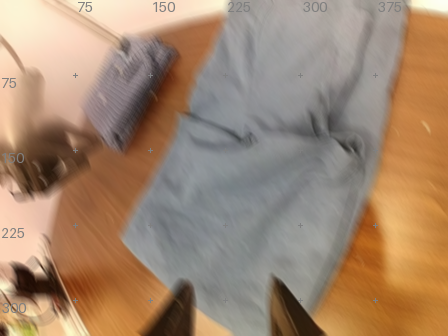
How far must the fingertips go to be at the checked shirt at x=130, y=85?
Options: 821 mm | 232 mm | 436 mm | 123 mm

436 mm

